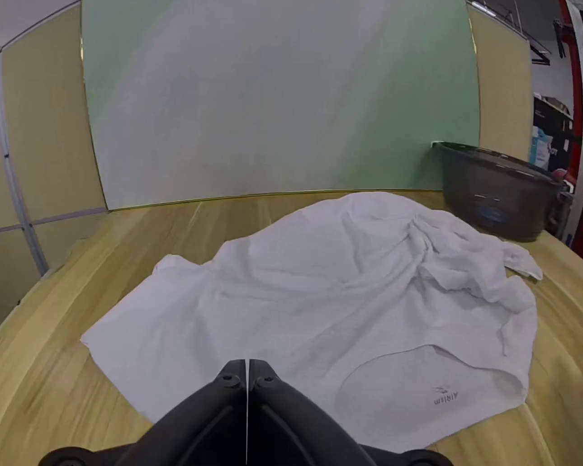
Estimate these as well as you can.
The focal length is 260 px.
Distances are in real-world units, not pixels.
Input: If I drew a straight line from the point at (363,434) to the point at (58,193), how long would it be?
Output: ~90.2cm
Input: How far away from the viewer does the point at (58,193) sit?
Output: ~55.1cm
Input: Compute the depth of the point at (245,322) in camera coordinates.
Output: ~25.4cm
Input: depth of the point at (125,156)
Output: ~55.6cm
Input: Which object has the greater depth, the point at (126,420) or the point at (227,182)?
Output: The point at (227,182)
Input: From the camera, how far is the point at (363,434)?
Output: ~15.2cm
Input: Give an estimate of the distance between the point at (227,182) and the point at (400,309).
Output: ~50.4cm
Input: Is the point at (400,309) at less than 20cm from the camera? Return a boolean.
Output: False
